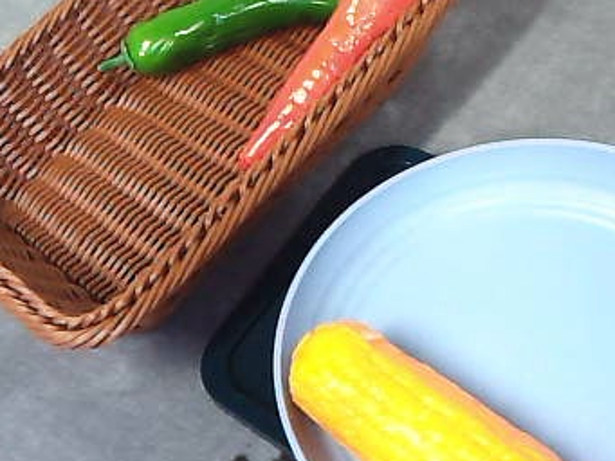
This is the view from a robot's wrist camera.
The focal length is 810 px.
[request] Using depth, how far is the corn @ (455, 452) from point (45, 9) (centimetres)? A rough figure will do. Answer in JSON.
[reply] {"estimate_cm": 43}
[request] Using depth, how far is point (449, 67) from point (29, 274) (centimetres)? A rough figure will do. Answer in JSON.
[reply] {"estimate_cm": 24}
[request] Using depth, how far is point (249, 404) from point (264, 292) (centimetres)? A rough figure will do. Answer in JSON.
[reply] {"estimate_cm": 6}
